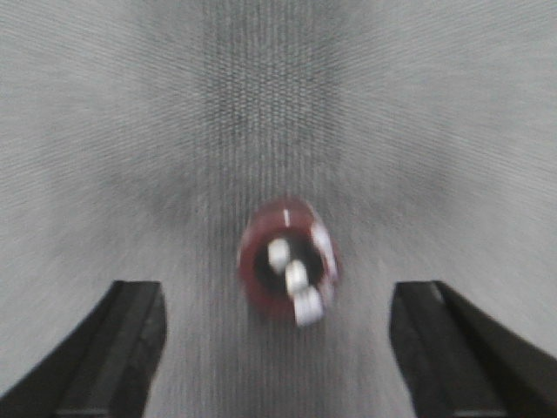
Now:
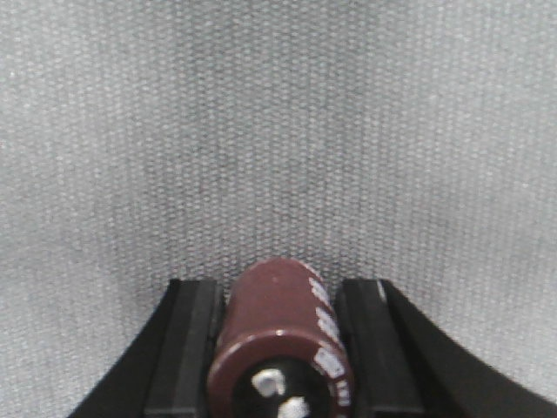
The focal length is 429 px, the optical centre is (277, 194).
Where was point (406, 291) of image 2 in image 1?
[374, 221]
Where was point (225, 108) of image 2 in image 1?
[239, 80]
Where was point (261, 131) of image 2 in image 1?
[265, 97]
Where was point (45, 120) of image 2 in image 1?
[107, 88]
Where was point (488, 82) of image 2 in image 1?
[429, 61]
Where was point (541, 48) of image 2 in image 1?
[467, 37]
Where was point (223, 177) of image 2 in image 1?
[236, 132]
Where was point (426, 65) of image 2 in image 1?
[384, 49]
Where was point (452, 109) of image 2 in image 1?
[405, 81]
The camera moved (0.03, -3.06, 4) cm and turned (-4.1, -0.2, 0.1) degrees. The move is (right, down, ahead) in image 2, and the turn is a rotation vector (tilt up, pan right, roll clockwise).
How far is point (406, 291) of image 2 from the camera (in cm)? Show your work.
Same point in image 1: (374, 221)
Lens distortion: small
Corrected for the turn = (374, 221) rotated by (4.1, 0.2, -0.1) degrees = (375, 190)
Parallax in y = 190 - 291 = -101 px
Pixels from centre = 190 - 194 = -4 px
Depth = (focal length * move down - pixels from centre * move ahead) / parallax = (429 * (-3.06) - (-4) * 4) / (-101) = (-1312.74 - (-16)) / (-101) = -1296.74 / (-101) = 12.8 cm
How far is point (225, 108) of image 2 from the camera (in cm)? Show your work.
Same point in image 1: (239, 80)
Lens distortion: small
Corrected for the turn = (239, 80) rotated by (4.1, 0.2, -0.1) degrees = (239, 47)
Parallax in y = 47 - 108 = -61 px
Pixels from centre = 47 - 194 = -147 px
Depth = (focal length * move down - pixels from centre * move ahead) / parallax = (429 * (-3.06) - (-147) * 4) / (-61) = (-1312.74 - (-588)) / (-61) = -724.74 / (-61) = 11.9 cm
